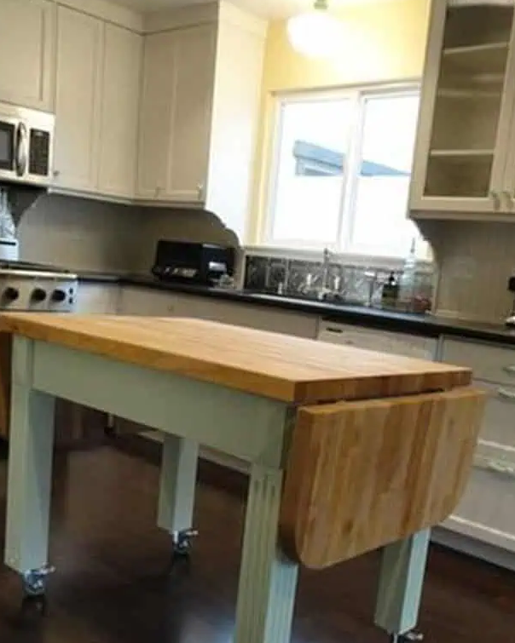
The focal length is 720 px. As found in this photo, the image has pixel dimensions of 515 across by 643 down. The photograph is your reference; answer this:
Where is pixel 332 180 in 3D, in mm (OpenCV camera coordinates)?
(435, -807, 4204)

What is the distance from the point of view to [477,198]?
3.11 m

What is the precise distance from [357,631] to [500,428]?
1002 mm

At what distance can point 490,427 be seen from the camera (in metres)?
2.73

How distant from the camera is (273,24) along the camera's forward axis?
4381 mm

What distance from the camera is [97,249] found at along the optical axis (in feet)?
16.2

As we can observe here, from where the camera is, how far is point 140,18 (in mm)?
4578

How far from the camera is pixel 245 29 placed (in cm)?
430

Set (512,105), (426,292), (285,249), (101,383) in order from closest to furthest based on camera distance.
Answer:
(101,383) < (512,105) < (426,292) < (285,249)

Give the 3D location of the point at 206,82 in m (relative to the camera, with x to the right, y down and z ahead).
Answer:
(-0.29, -1.36, 4.27)

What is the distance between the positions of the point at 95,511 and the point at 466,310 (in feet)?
6.40

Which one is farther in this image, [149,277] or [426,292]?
[149,277]

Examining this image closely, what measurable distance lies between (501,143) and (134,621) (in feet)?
7.68

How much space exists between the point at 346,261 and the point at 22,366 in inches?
91.1

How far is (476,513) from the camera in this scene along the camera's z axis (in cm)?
274

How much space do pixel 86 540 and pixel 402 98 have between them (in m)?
2.73

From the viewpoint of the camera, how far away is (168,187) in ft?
14.7

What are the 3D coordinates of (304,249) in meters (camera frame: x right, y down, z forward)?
(0.28, -0.41, 4.24)

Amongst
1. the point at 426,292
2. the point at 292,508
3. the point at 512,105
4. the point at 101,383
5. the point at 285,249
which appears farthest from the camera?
the point at 285,249

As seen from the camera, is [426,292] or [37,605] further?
[426,292]

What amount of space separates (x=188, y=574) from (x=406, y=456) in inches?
44.7

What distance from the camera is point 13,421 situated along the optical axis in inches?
83.1

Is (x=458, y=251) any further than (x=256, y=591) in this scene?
Yes
